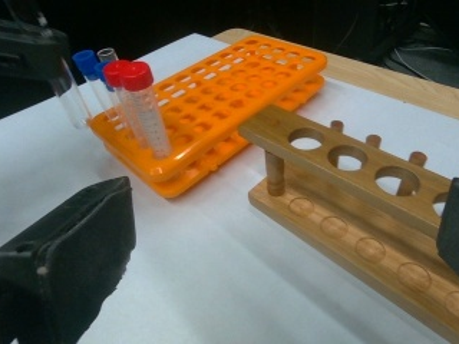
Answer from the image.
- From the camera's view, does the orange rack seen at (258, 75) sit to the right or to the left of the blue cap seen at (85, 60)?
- Right.
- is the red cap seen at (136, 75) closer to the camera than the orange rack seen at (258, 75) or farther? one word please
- Closer.
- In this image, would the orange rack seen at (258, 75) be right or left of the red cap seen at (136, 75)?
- Right.
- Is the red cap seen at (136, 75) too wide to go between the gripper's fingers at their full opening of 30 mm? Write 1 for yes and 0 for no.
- 0
